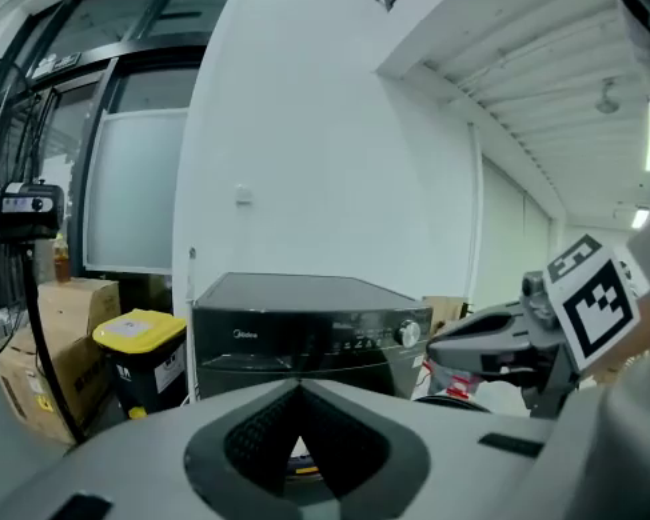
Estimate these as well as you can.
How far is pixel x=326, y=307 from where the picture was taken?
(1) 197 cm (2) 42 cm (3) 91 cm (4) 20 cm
(2)

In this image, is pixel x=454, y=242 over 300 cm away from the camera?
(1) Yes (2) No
(2)

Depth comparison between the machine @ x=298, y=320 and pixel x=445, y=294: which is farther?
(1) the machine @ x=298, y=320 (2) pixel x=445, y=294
(2)

